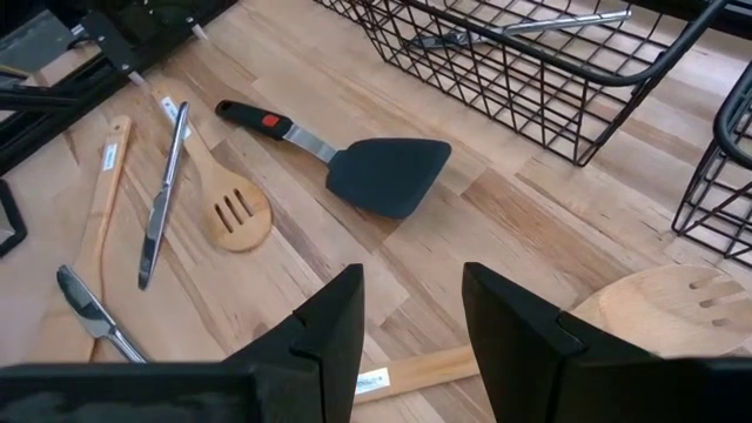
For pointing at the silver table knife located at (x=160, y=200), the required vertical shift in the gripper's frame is down.
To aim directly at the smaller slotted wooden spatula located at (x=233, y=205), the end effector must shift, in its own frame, down.
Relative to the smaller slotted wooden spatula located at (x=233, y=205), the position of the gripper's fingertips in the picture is lower.
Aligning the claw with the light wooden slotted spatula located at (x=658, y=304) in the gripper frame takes 6.6 in right and 3.5 in down.
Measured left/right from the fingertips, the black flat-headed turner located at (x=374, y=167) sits 0.8 in left.
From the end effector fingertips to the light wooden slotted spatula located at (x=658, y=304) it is 8.7 in.
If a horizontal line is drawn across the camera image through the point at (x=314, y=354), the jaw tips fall above it.
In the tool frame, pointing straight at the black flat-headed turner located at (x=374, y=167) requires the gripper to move down.
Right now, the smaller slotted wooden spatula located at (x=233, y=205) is 11.9 in from the gripper tips.
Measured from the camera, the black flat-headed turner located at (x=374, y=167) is 13.2 in away.
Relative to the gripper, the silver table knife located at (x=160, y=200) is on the left.
